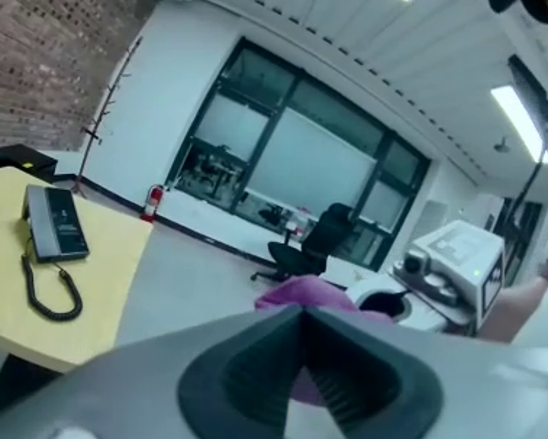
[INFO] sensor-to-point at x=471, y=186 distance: 2.89 meters.
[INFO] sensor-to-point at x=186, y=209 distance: 2.58 meters.
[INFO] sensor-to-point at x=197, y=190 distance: 2.64 meters.
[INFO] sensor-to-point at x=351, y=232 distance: 2.07 meters.
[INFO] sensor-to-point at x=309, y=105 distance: 2.57 meters.
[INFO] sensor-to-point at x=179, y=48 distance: 2.00 meters.
